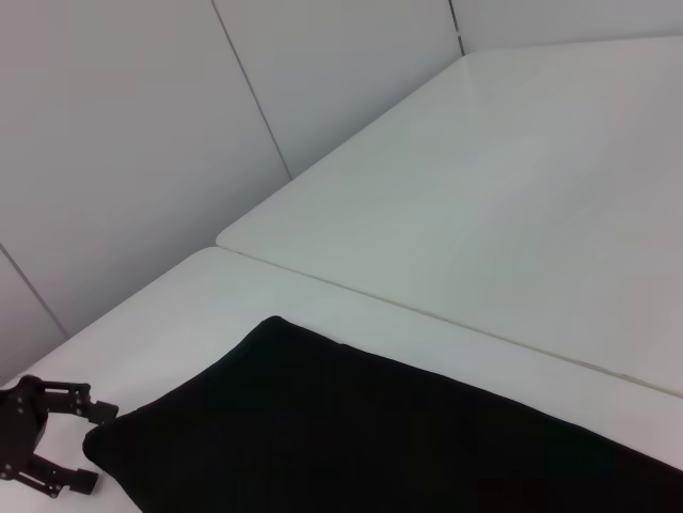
Question: Which is nearer to us in this shot, pixel x=272, y=16 or pixel x=102, y=341?
Answer: pixel x=102, y=341

Question: Which is nearer to us in this shot, pixel x=375, y=152 or pixel x=281, y=271?
Answer: pixel x=281, y=271

Question: Distance of pixel x=62, y=219 from the lens? Use inches. Digits only.
Answer: 32.9

